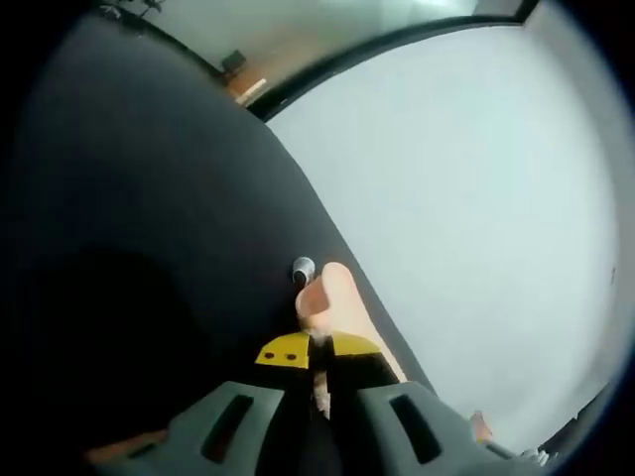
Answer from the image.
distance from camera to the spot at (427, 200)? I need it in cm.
51.0
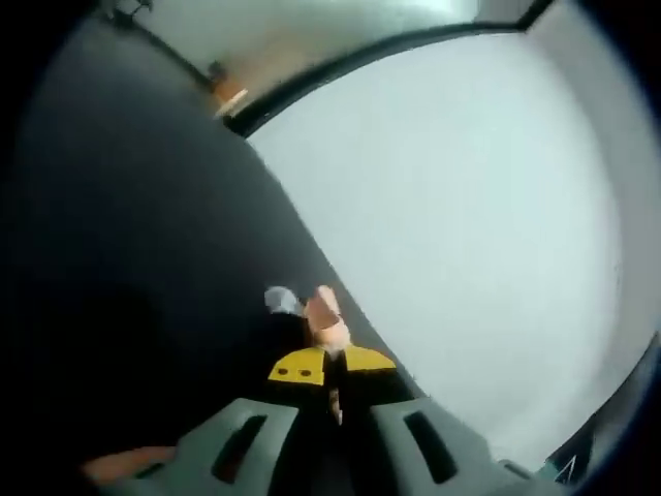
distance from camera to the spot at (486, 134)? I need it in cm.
48.9
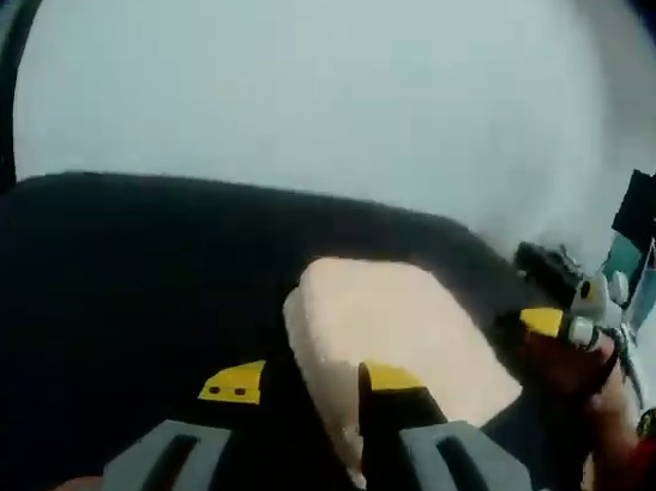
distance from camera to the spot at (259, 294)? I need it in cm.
22.2
